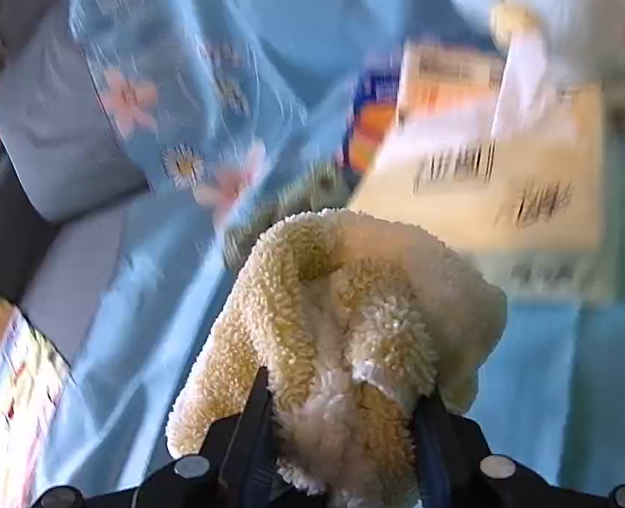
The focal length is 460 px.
1. Pixel <35, 331> and pixel <604, 302>: which of them is farther from the lens? Format: JSON
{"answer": "pixel <35, 331>"}
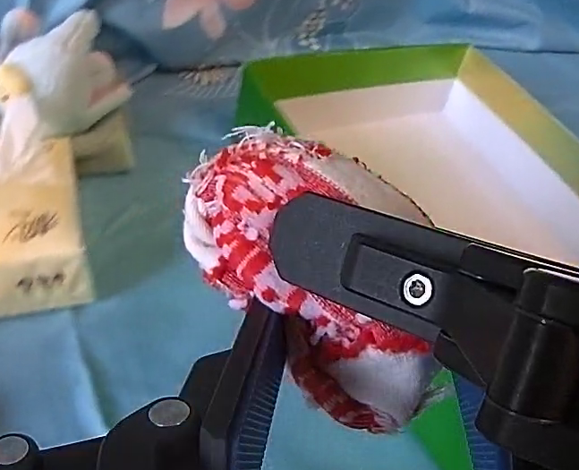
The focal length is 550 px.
2. Pixel <565, 106> and the red-and-white cloth roll located at <240, 217>: which of them is farther from the lens? Format: JSON
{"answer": "pixel <565, 106>"}
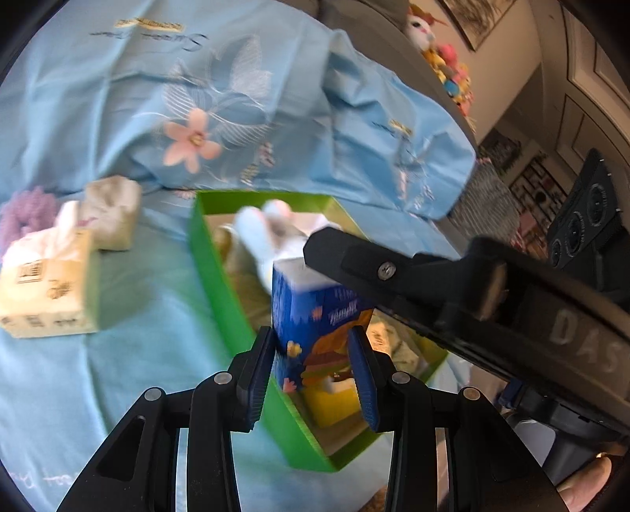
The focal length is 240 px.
3. The beige crumpled cloth located at <114, 217> and pixel <401, 413>: which of them is farther from the lens? Format: JSON
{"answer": "beige crumpled cloth located at <114, 217>"}
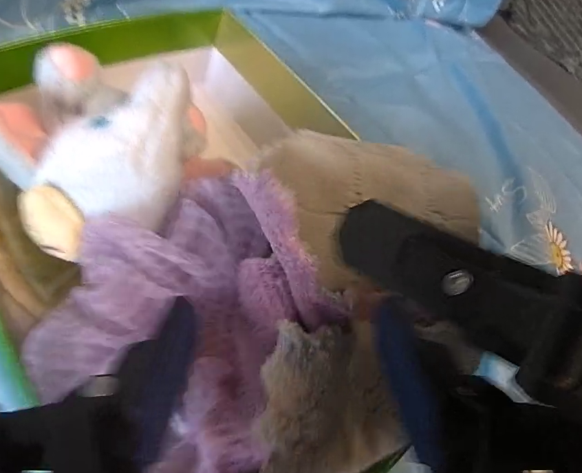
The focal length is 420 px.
4. Pixel <2, 222> and pixel <367, 23>: which of them is farther from the lens? Format: JSON
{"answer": "pixel <367, 23>"}
